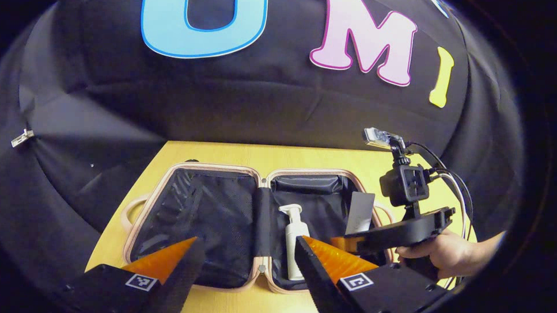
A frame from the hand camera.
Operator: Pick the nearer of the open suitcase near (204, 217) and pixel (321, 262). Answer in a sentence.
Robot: Pretty sure it's pixel (321, 262).
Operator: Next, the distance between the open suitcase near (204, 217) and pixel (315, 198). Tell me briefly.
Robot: 26.4 cm or so.
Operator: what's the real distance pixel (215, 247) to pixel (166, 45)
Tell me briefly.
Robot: Close to 48.3 cm.
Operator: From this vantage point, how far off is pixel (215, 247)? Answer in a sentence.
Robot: It's 26.6 cm away.
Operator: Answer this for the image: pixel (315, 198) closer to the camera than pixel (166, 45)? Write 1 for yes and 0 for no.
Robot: 0
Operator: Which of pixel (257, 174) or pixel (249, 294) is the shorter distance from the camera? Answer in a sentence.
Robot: Pixel (249, 294) is closest.
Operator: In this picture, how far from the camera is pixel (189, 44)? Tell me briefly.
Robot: 29.6 cm or so.
